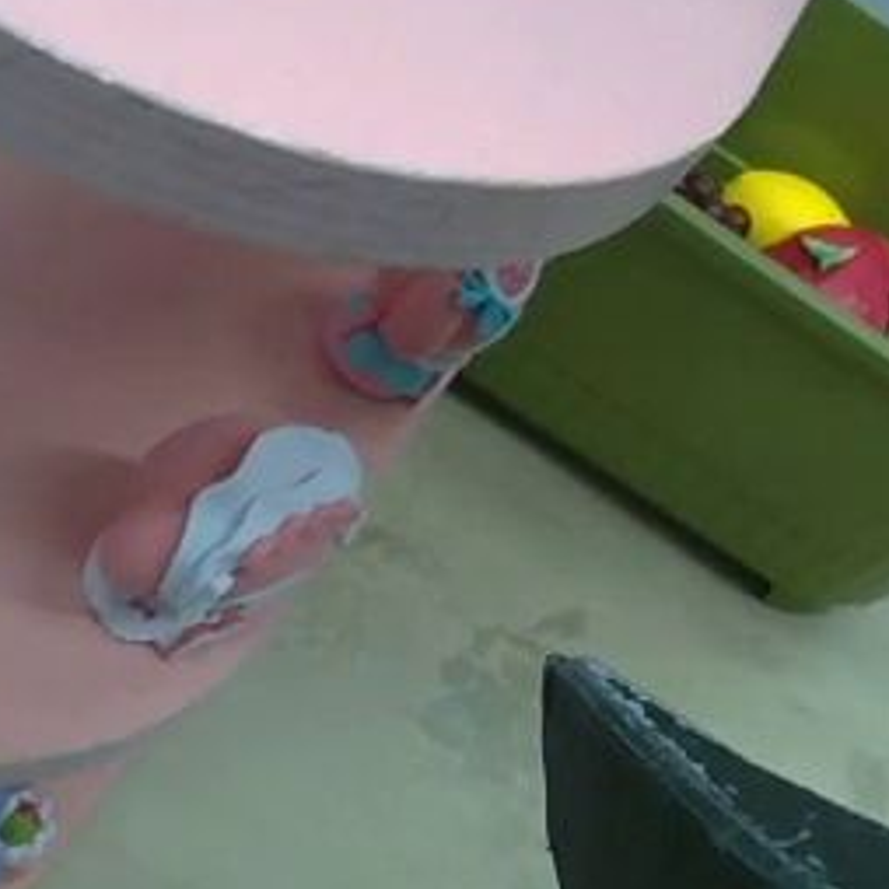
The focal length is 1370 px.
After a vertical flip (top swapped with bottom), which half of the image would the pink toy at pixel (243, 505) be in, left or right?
Left
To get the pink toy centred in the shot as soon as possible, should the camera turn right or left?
Left
